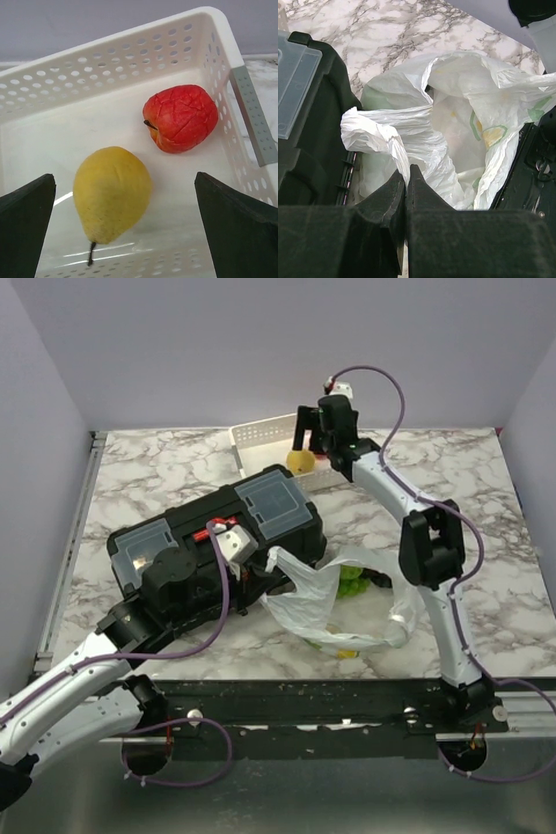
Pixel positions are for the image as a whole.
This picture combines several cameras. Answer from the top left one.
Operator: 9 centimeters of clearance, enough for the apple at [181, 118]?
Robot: Yes
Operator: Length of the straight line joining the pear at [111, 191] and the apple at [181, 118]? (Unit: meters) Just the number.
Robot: 0.088
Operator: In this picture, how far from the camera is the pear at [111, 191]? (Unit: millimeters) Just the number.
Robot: 206
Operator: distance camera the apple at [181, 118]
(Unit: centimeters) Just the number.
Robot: 21.0
